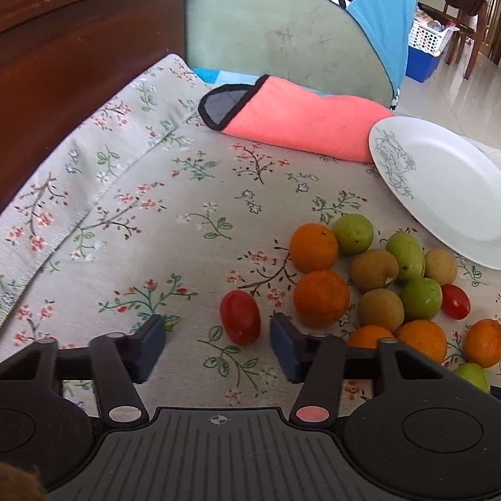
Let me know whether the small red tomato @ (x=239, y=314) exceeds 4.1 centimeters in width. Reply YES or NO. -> NO
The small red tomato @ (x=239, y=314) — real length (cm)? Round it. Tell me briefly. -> Measured along its longest side, the small red tomato @ (x=239, y=314) is about 3 centimeters.
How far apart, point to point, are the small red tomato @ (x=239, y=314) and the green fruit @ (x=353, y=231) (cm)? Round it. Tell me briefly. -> The small red tomato @ (x=239, y=314) and the green fruit @ (x=353, y=231) sit about 9 centimeters from each other.
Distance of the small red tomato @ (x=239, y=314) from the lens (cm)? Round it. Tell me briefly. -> In camera coordinates, the small red tomato @ (x=239, y=314) has a depth of 16 centimeters.
